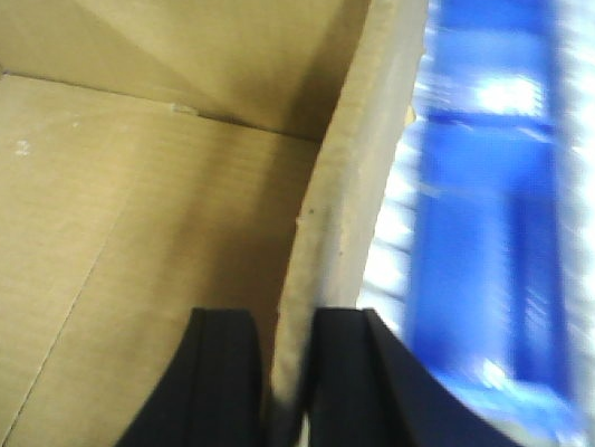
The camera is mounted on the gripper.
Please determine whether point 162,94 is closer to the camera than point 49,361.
no
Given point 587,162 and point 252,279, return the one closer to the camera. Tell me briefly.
Point 252,279 sits closer.
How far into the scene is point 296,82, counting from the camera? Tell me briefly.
It's about 31.1 centimeters away.
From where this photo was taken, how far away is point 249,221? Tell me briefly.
It's 33.4 centimeters away.
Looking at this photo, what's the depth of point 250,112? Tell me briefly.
Looks like 35.0 centimeters.
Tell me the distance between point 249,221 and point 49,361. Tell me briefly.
Somewhere around 13.4 centimeters.
